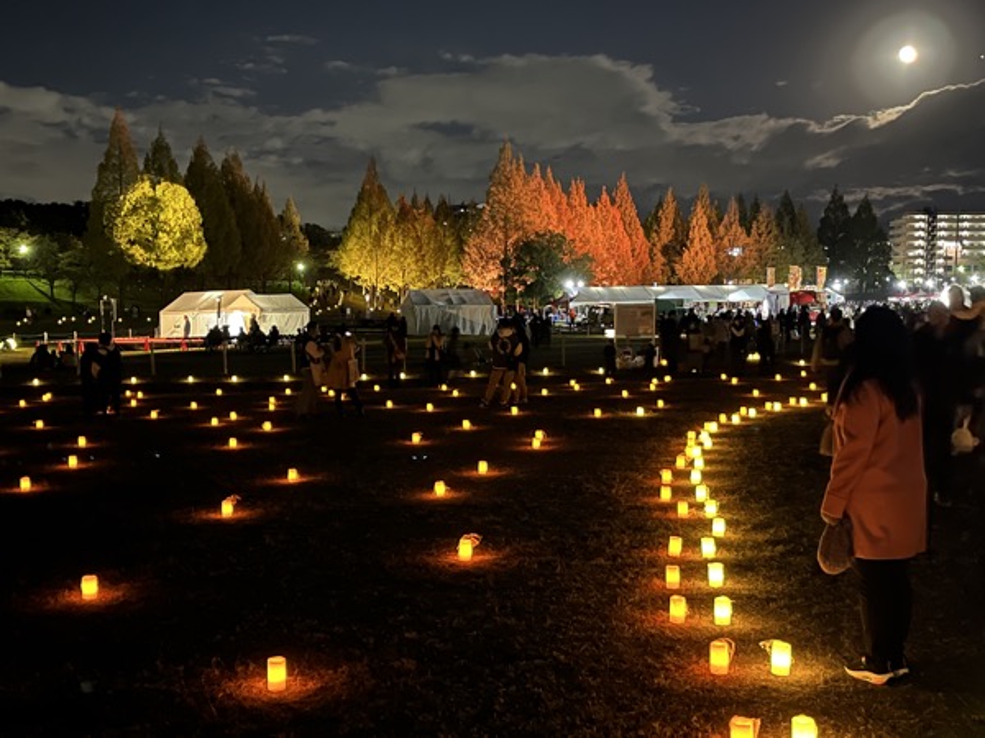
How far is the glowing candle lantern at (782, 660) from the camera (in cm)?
525.4
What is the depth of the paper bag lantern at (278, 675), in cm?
515.2
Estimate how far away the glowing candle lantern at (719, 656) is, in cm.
530.1
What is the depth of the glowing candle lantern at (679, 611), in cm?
615.6
